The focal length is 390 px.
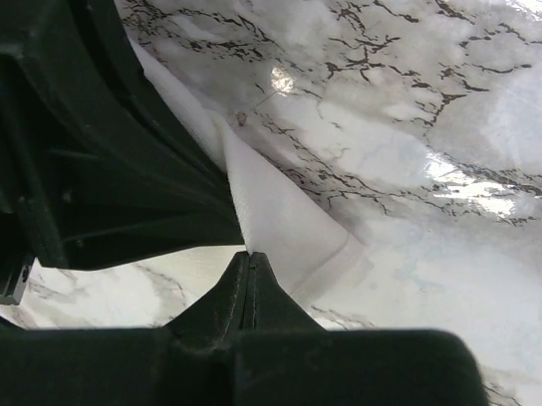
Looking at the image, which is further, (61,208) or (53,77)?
(61,208)

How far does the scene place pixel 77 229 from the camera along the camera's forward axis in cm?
13.1

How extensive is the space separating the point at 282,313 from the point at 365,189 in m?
0.090

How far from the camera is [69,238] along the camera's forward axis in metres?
0.129

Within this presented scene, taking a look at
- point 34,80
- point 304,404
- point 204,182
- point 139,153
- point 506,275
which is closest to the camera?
point 304,404

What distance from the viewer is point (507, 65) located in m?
0.126

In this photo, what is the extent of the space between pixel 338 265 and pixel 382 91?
0.070m

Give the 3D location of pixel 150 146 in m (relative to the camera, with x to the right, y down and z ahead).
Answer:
(-0.037, -0.017, 0.119)

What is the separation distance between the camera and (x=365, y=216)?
169 millimetres

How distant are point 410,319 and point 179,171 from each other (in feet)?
0.443

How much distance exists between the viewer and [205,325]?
0.080m

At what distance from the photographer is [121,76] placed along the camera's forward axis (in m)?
0.111

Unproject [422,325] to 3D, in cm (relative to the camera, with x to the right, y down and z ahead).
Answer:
(7.5, 6.0, 19.0)

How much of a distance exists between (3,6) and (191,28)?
0.084m

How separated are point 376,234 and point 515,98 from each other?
73 millimetres

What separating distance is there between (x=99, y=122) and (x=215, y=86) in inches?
2.80

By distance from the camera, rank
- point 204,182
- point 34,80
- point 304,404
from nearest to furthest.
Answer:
point 304,404
point 34,80
point 204,182

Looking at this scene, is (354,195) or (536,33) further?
(354,195)

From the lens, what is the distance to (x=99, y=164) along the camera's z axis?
12.3 cm

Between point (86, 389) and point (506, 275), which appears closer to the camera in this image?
point (86, 389)

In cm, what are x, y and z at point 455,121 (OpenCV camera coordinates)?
(6.6, -2.9, 13.9)

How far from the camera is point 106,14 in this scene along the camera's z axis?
0.106 metres

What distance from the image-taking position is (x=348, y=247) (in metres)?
0.166
